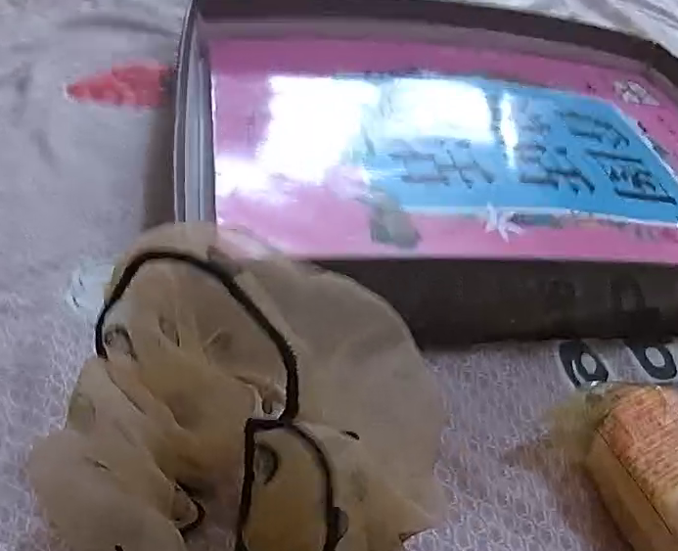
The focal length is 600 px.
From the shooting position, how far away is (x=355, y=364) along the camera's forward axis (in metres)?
0.118

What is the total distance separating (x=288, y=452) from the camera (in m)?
0.096

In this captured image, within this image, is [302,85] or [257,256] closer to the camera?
[257,256]

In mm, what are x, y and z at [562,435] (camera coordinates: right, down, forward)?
(64, 41, 158)

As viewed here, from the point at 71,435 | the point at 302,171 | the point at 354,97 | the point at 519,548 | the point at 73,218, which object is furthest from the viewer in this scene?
the point at 354,97

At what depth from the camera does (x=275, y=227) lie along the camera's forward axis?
8.10 inches

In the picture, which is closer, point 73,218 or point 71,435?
point 71,435

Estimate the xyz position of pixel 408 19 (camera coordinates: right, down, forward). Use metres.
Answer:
(0.045, -0.154, 0.338)

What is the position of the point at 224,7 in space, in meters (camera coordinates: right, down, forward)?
(-0.057, -0.154, 0.314)

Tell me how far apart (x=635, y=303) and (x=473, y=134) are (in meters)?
0.116

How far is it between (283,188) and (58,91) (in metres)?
0.147

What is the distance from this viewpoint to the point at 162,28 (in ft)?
1.101

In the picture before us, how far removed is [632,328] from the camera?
0.190 m

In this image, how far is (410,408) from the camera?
12.0cm

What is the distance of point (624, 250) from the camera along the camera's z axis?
221mm

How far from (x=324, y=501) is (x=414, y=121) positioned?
210 millimetres

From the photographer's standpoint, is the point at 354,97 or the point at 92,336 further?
the point at 354,97

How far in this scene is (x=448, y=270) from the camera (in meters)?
0.162

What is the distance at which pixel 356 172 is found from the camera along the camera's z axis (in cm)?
23.4

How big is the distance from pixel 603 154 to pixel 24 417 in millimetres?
271

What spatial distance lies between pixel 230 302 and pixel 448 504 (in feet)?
0.241

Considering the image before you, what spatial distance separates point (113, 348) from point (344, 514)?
0.055 m

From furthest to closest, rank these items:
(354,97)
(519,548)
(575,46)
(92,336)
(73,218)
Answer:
(575,46)
(354,97)
(73,218)
(92,336)
(519,548)
